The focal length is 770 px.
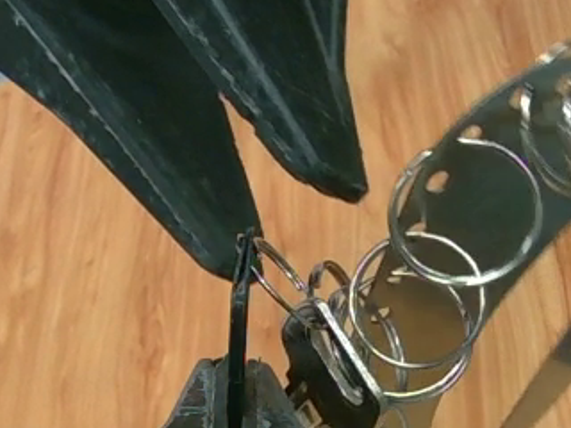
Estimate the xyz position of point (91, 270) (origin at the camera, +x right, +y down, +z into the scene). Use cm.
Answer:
(-16.8, 4.9, 65.6)

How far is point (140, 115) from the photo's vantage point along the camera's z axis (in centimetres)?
13.3

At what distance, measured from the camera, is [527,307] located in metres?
0.443

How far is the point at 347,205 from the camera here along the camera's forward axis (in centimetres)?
54.6

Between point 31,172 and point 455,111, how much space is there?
44.7 centimetres

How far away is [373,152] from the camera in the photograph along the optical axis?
55.9 cm

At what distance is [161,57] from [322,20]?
0.031 m

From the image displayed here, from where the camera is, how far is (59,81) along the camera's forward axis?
13.1 cm

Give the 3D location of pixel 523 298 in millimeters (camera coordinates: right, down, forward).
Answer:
(136, 49, 446)

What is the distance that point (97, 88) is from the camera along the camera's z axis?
13.1cm

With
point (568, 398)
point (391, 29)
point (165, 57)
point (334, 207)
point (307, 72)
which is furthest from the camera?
point (391, 29)

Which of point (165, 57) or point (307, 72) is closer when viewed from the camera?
point (307, 72)

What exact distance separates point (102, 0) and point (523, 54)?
437 mm

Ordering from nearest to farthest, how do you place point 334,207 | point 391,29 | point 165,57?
point 165,57
point 334,207
point 391,29

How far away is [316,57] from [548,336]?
1.115 ft

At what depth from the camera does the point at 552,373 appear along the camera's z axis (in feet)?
1.364

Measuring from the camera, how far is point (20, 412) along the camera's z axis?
2.014 ft

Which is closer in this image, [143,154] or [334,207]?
[143,154]

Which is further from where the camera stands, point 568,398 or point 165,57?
point 568,398

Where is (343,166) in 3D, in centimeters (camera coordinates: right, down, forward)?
(0.9, -0.7, 12.1)

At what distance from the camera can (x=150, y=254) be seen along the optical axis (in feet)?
2.055

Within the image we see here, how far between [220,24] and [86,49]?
0.029 m

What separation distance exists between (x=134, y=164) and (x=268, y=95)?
0.090 feet
